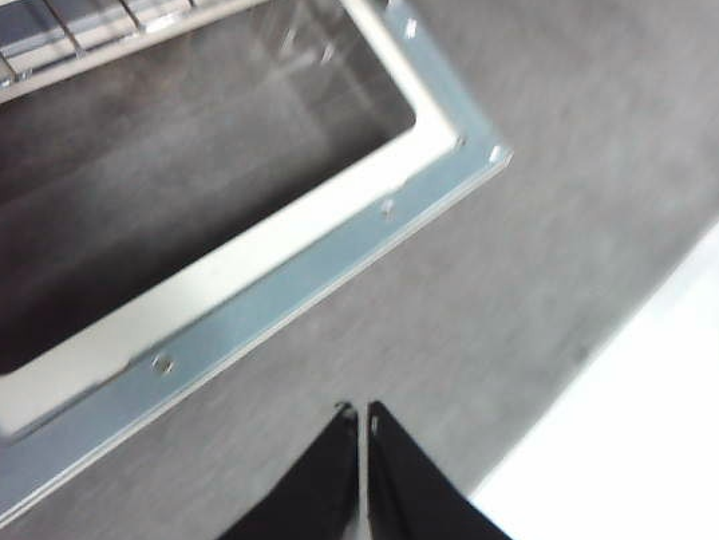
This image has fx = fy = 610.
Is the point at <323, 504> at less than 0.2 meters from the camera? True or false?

True.

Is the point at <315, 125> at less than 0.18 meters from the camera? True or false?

False.

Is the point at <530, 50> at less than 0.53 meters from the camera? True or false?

True.

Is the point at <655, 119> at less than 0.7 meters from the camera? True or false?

True.

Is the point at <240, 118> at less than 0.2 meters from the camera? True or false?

False.

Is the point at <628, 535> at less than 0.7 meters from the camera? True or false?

True.

